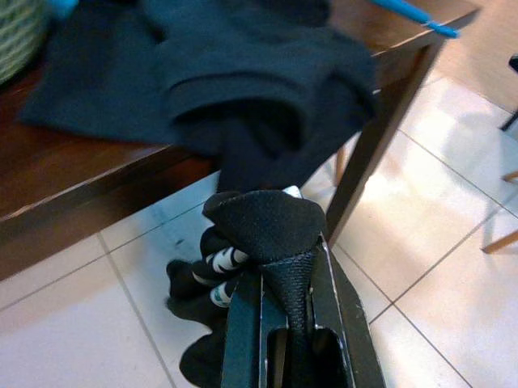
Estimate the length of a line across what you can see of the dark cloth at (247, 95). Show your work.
Real span ≈ 27.0 cm
Endpoints: (32, 95), (371, 95)
Span in the image = 371 - 32 = 339 px
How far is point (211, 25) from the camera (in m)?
0.242
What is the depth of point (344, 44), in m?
0.293
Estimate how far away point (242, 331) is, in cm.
6.9
